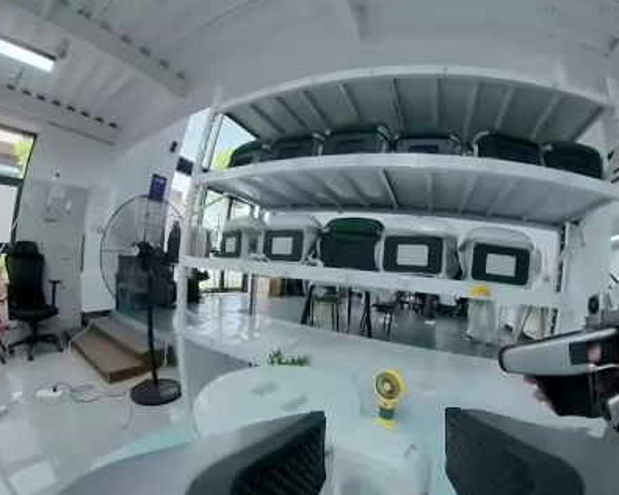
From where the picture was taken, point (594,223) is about 62.5 cm away.
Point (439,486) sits 24.7 cm from the camera.
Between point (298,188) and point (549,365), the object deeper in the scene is point (298,188).
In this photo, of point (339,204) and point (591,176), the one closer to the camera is point (591,176).
